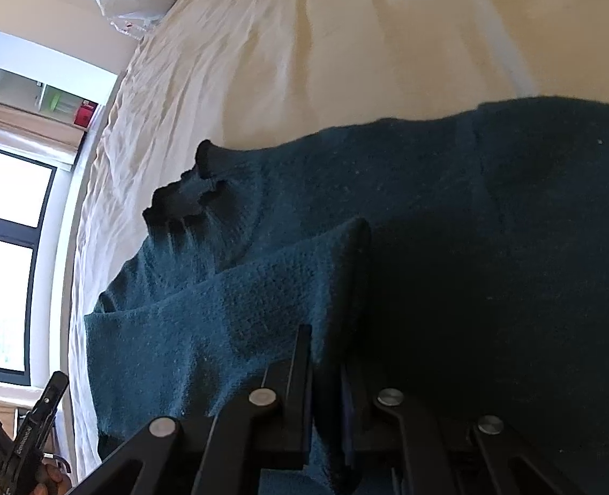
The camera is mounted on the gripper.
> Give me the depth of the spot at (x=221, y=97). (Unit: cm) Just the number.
27.4
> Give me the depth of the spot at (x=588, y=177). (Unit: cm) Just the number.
8.0
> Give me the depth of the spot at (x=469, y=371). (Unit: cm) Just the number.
10.0
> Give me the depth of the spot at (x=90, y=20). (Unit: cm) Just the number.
122.0
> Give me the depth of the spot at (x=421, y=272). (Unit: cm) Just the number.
12.0
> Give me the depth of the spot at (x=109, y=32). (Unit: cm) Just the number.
132.3
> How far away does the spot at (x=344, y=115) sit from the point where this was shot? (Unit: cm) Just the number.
16.6
